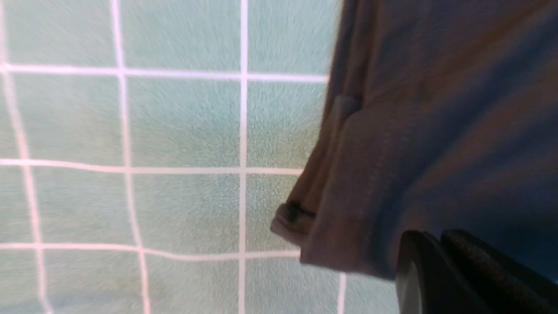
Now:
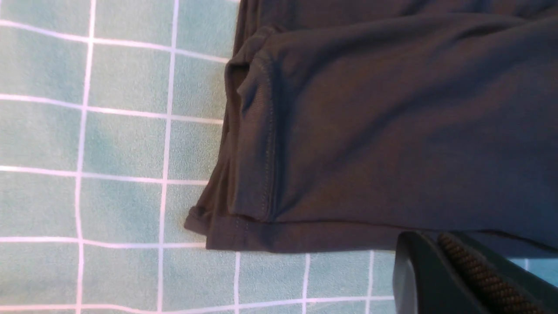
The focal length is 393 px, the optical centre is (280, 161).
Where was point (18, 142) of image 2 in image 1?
[48, 129]
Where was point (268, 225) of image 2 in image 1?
[390, 246]
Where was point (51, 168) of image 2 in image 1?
[93, 161]
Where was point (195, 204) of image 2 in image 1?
[285, 200]
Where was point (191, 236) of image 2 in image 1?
[281, 242]
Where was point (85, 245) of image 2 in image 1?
[147, 255]
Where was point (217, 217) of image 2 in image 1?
[313, 234]
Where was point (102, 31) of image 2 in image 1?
out of view
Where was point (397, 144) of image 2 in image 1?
out of view
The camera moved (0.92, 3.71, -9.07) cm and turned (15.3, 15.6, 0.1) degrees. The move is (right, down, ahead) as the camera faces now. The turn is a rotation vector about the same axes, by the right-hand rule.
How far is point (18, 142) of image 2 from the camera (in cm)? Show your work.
In image 1: (48, 129)
Lens distortion: small
With the camera's turn undone = (48, 129) rotated by (-15.3, -15.6, -0.1) degrees = (-135, 241)
Disparity in x = -135 - 18 = -153 px
Pixels from centre = -135 - 280 = -415 px
Depth = (focal length * move right - pixels from centre * move ahead) / disparity = (393 * 0.92 - (-415) * (-9.07)) / (-153) = (361.56 - 3764.05) / (-153) = -3402.49 / (-153) = 22.2 cm
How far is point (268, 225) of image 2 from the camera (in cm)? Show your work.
In image 1: (390, 246)
Lens distortion: small
With the camera's turn undone = (390, 246) rotated by (-15.3, -15.6, -0.1) degrees = (285, 360)
Disparity in y = 360 - 225 = 135 px
Pixels from centre = 360 - 161 = 199 px
Depth = (focal length * move down - pixels from centre * move ahead) / disparity = (393 * 3.71 - 199 * (-9.07)) / 135 = (1458.03 - (-1804.93)) / 135 = 3262.96 / 135 = 24.2 cm
